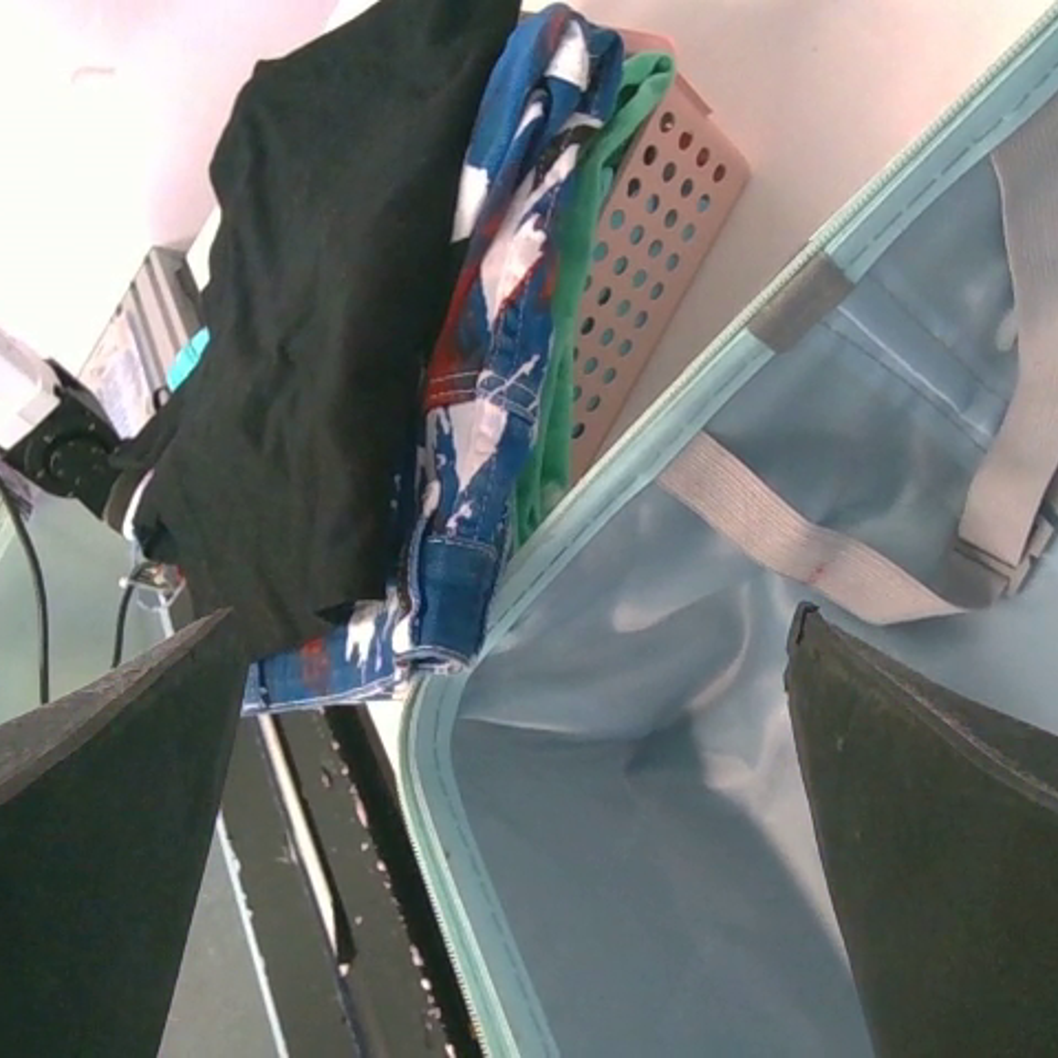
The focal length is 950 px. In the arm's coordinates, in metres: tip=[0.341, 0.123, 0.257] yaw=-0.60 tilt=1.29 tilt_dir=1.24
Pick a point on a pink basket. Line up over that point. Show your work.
Pink basket: at (662, 210)
Spot straight below the gripper: (990, 727)
Gap right in the image ≈ -0.098 m
Gap up in the image ≈ 0.226 m
Image right, in the arm's axes = (cos(yaw), sin(yaw)) = (cos(-0.60), sin(-0.60)) = (0.825, -0.565)
Image up, in the arm's axes = (-sin(yaw), cos(yaw)) = (0.565, 0.825)
Move = gap right · image right + gap up · image up = -0.098 · (0.825, -0.565) + 0.226 · (0.565, 0.825) = (0.047, 0.242) m
Target = tip + move = (0.341, 0.123) + (0.047, 0.242) = (0.388, 0.365) m
Distance to move = √(0.047² + 0.242²) = 0.247 m
Lined up to begin with (within 0.02 m)? 0.247 ≥ 0.02, so no
